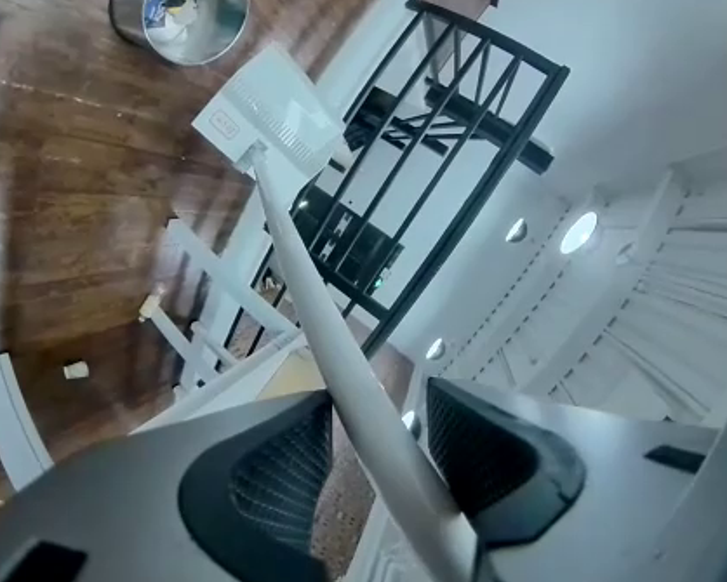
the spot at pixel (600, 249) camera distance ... 2.76 m.
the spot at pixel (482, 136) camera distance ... 1.69 m.
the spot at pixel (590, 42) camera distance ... 1.09 m.
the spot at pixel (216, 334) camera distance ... 1.54 m.
